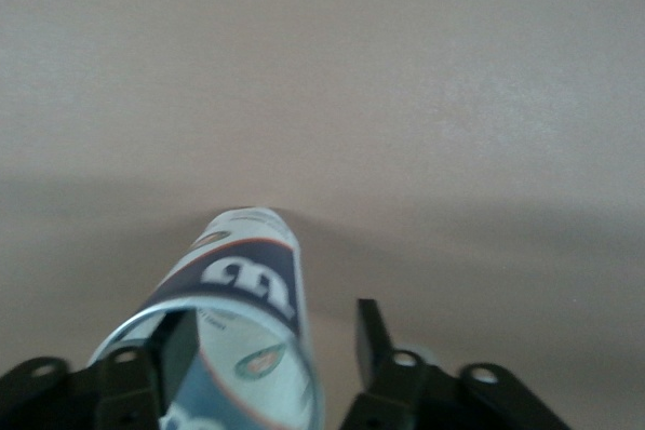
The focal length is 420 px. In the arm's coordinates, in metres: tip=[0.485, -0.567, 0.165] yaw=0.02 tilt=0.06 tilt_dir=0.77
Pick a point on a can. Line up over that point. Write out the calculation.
Can: at (241, 273)
Going straight down, the gripper lands at: (280, 242)
Gap right in the image: about -0.012 m
Gap up in the image: about 0.025 m (as if seen from straight overhead; perspective puts the point's pixel below the landing spot)
Image right, in the arm's axes = (cos(yaw), sin(yaw)) = (cos(0.02), sin(0.02)) = (1.000, 0.020)
Image up, in the arm's axes = (-sin(yaw), cos(yaw)) = (-0.020, 1.000)
Move = gap right * image right + gap up * image up = -0.012 * (1.000, 0.020) + 0.025 * (-0.020, 1.000) = (-0.013, 0.025) m
Target = tip + move = (0.485, -0.567) + (-0.013, 0.025) = (0.472, -0.542) m
Distance to move = sqrt((-0.013)^2 + 0.025^2) = 0.028 m
Lined up already (within 0.02 m)? 0.028 >= 0.02, so no
